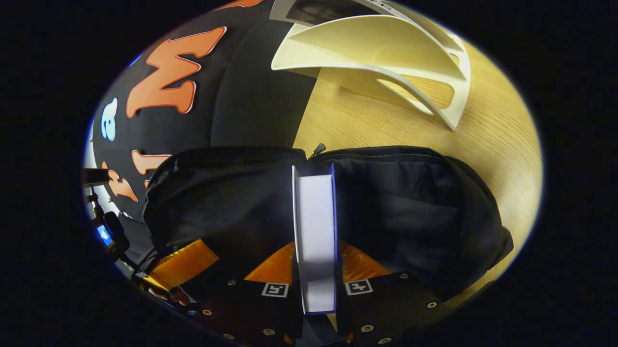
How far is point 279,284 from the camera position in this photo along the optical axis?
0.215 feet

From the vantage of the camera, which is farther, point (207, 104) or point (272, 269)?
point (207, 104)

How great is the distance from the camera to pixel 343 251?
116 mm

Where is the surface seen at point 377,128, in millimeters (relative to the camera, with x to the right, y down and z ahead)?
(110, -90, 223)

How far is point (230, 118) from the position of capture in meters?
0.42

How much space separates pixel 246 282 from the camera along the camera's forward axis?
0.207ft

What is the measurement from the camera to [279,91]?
43.1 cm

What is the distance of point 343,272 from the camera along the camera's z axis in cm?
8.4

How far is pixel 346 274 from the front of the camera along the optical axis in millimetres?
80

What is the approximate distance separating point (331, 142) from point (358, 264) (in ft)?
1.01

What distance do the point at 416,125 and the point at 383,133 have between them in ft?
0.20

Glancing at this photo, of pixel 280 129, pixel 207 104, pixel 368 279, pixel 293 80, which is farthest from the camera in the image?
pixel 280 129

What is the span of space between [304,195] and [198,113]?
0.47m

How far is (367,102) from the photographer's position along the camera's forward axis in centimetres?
23.9

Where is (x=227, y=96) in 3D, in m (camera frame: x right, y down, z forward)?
(-0.247, -0.280, 0.358)

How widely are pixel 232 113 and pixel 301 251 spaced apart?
18.98 inches

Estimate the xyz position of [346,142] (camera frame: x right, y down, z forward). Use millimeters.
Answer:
(75, -79, 297)

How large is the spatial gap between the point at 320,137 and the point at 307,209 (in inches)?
12.54

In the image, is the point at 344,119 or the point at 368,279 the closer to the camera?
the point at 368,279

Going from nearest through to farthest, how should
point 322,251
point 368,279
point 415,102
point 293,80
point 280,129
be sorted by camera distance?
point 368,279, point 322,251, point 415,102, point 293,80, point 280,129

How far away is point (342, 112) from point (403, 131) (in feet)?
0.57

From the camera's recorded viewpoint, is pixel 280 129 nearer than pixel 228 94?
No

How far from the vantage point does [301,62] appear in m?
0.19
